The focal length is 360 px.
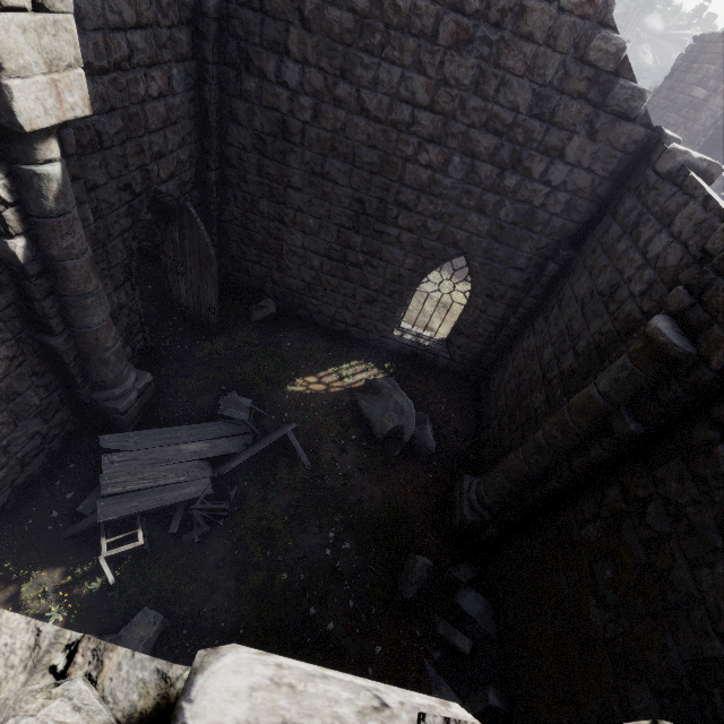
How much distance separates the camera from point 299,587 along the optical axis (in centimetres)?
653

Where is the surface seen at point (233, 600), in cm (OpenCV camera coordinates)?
(-221, 410, 623)

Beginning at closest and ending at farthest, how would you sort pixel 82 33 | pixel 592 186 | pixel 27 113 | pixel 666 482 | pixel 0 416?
pixel 27 113, pixel 666 482, pixel 82 33, pixel 0 416, pixel 592 186

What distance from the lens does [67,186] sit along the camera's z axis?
15.1 feet

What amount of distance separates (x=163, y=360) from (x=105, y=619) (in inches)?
209

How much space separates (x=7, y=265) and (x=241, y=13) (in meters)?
6.01

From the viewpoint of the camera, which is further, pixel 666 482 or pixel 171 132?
pixel 171 132

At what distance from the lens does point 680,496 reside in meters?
4.16

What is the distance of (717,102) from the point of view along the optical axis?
18.2 meters

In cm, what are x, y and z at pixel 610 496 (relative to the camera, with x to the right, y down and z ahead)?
(350, 189, 510)

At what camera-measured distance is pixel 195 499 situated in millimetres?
6832

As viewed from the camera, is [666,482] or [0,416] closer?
[666,482]

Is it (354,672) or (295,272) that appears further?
(295,272)

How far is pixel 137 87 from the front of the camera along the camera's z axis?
5859 millimetres

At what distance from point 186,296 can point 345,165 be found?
5.18 metres

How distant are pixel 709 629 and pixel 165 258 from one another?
36.9ft

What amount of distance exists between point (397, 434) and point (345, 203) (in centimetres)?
568

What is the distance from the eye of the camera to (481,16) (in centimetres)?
611

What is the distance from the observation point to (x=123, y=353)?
6879 mm

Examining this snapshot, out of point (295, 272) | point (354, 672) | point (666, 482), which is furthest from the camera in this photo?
point (295, 272)

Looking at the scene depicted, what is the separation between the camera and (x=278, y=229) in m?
9.37

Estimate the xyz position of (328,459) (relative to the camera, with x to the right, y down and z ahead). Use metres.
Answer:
(-0.76, 2.22, 8.20)

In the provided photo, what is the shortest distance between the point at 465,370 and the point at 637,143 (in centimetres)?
660
